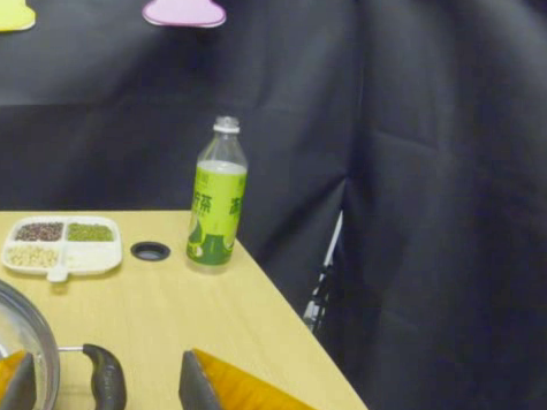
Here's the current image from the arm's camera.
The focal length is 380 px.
Compute the depth of pixel (x=80, y=47) in camera coordinates.
A) 187 cm B) 34 cm C) 105 cm D) 59 cm

D

Identify the one closer to the camera: pixel (x=320, y=408) or pixel (x=311, y=224).
A) pixel (x=320, y=408) B) pixel (x=311, y=224)

A

camera to pixel (x=331, y=229) distance pls
A) 140 cm B) 302 cm C) 96 cm D) 206 cm

C

How far from pixel (x=257, y=203) is pixel (x=313, y=146)?
A) 33 cm B) 20 cm

B

Could you tell me how far apart pixel (x=320, y=408) and pixel (x=80, y=47) really are?
A) 219 cm B) 372 cm C) 128 cm D) 75 cm

D

